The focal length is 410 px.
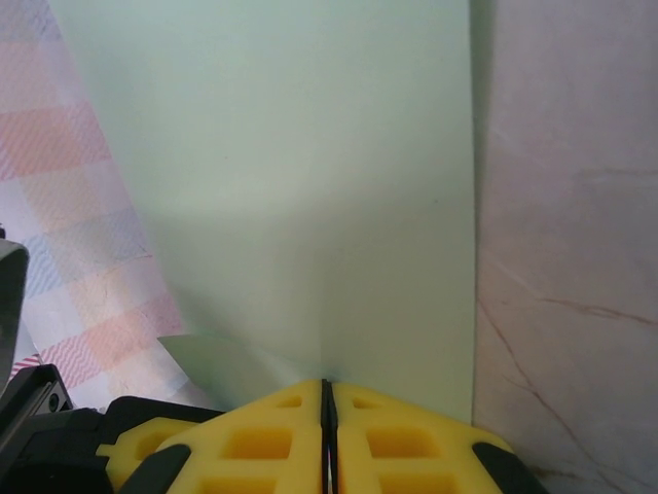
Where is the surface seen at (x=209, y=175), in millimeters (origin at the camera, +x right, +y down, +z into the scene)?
(-27, -17, 93)

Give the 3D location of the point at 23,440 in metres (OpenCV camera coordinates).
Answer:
(-0.078, 0.050, 0.104)

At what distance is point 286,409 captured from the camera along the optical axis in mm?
75

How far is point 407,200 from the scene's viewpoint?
0.060 metres

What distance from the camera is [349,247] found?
72 millimetres

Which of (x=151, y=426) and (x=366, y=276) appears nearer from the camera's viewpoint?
(x=366, y=276)

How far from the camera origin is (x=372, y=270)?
0.070 metres

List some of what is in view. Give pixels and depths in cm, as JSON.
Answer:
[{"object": "counter", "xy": [565, 256], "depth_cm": 4.9}]

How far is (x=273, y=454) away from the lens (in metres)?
0.071

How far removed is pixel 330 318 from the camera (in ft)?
0.273

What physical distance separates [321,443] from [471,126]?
0.052m

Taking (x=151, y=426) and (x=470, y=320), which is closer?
(x=470, y=320)

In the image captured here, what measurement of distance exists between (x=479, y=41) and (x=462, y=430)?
57 millimetres

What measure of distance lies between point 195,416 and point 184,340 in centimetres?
3.2

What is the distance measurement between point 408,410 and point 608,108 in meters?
0.056

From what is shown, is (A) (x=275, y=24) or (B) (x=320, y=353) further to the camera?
(B) (x=320, y=353)

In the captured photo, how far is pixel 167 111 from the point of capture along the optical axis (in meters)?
0.095

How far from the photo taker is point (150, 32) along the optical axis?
0.087 m
